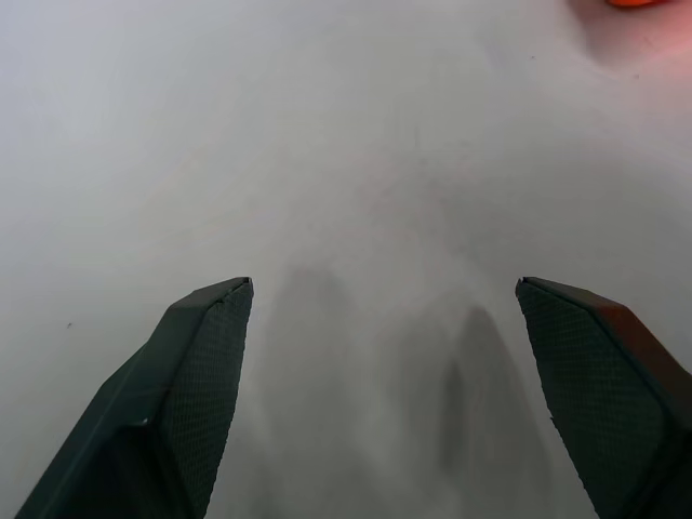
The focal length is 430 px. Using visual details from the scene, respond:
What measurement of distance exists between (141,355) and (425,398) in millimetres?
67

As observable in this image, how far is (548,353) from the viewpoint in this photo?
0.287 ft

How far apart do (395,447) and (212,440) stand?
0.04 meters

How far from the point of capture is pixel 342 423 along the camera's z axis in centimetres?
10.2

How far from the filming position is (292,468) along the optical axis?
9.8cm

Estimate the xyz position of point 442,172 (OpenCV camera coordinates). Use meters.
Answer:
(0.030, -0.027, 0.133)

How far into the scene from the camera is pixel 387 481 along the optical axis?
96 millimetres

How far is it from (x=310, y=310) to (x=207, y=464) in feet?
0.17

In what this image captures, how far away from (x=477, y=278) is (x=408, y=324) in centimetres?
2.3

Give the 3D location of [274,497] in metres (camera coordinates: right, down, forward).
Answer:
(-0.016, 0.054, 0.095)

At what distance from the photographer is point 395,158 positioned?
13.7 cm

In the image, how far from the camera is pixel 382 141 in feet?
0.46

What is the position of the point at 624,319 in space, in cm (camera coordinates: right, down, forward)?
(4.7, 1.0, 7.1)

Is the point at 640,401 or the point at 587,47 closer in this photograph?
the point at 640,401

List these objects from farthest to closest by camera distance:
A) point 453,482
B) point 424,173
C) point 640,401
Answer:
point 424,173, point 453,482, point 640,401

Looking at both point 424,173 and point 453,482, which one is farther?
point 424,173

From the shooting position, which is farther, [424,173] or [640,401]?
[424,173]

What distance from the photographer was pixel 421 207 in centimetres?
12.9

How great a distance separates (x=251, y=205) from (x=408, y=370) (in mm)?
68

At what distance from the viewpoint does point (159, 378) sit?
2.40 inches

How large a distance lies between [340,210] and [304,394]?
0.06m

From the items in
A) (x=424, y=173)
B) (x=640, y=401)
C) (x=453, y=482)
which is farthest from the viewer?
(x=424, y=173)

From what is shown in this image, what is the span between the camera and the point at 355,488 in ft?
0.32
